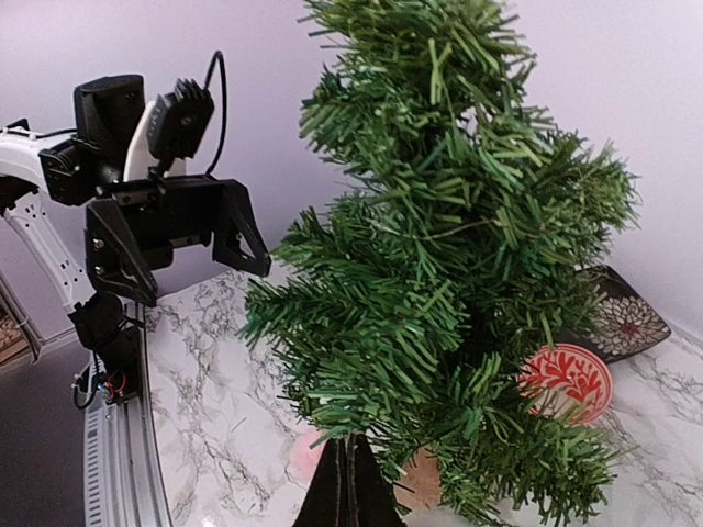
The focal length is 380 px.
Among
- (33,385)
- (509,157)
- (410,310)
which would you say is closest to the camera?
(509,157)

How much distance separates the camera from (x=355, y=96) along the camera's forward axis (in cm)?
15.1

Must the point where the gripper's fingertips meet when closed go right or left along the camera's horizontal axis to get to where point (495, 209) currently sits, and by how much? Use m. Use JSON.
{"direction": "right", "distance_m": 0.058}

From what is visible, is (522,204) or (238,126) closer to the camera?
(522,204)

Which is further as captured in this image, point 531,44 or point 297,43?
point 297,43

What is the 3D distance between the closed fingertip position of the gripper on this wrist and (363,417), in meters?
0.042

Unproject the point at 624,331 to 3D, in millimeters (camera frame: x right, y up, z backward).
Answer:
(405, -101, -432)

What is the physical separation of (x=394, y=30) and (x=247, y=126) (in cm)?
69.8

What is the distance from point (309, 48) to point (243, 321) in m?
0.590

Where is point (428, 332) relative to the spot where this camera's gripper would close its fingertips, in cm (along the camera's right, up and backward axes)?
(3.3, 2.4, -5.2)

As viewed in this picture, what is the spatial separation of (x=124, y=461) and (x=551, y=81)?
0.866 meters

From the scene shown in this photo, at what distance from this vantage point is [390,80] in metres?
0.131

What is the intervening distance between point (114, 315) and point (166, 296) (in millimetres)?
229

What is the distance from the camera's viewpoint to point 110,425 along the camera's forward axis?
464 mm

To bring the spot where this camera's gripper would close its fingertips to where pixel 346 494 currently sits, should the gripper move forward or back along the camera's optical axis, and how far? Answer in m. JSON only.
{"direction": "back", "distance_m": 0.024}

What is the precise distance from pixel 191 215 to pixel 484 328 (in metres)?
0.227

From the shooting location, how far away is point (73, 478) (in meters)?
0.380

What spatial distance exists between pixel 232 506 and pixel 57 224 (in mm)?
639

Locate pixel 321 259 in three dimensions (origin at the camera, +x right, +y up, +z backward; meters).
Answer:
(-0.010, 0.000, -0.191)

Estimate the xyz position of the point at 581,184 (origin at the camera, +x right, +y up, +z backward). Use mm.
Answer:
(102, 32, -136)

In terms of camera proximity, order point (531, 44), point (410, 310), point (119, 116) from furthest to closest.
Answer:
1. point (531, 44)
2. point (119, 116)
3. point (410, 310)

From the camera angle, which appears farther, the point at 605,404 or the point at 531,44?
the point at 531,44

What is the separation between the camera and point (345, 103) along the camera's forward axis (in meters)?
0.156

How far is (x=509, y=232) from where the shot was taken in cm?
13.2

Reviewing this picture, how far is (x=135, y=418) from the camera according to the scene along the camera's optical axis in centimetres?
47.5

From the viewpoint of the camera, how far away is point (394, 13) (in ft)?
0.370

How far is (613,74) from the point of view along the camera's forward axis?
405mm
